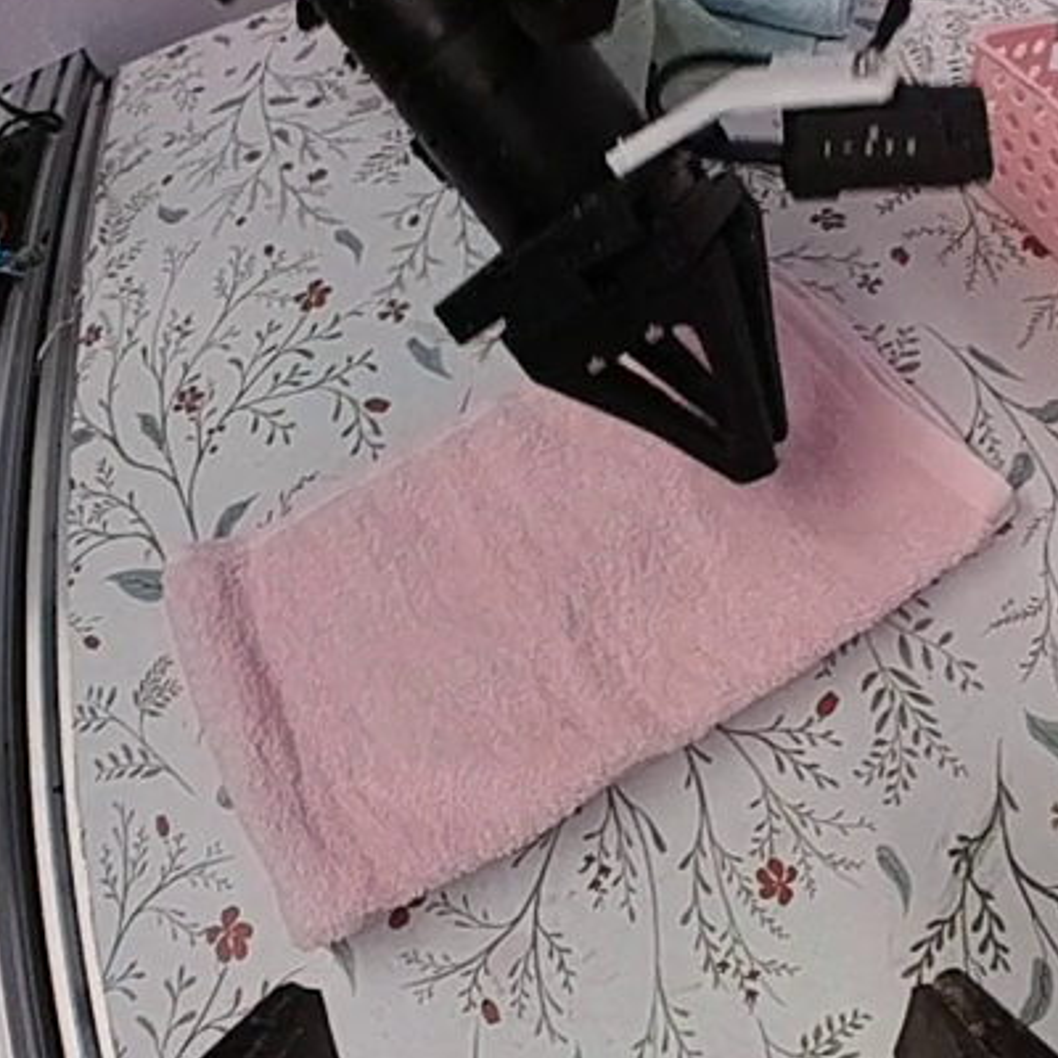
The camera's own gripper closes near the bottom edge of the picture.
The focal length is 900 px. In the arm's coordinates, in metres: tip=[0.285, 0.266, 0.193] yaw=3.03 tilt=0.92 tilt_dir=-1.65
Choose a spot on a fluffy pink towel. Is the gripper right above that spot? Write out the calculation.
Fluffy pink towel: at (535, 607)
Where the gripper would land: (651, 1011)
Offset right in the image ≈ -0.036 m
Offset up in the image ≈ 0.138 m
Image right, in the arm's axes = (cos(yaw), sin(yaw)) = (cos(3.03), sin(3.03)) = (-0.994, 0.111)
Image up, in the arm's axes = (-sin(yaw), cos(yaw)) = (-0.111, -0.994)
Move = offset right × image right + offset up × image up = -0.036 × (-0.994, 0.111) + 0.138 × (-0.111, -0.994) = (0.020, -0.141) m
New position = tip + move = (0.285, 0.266) + (0.020, -0.141) = (0.305, 0.125) m
Length of the move = √(0.020² + (-0.141)²) = 0.142 m
Lined up (within 0.02 m)? 0.142 ≥ 0.02, so no
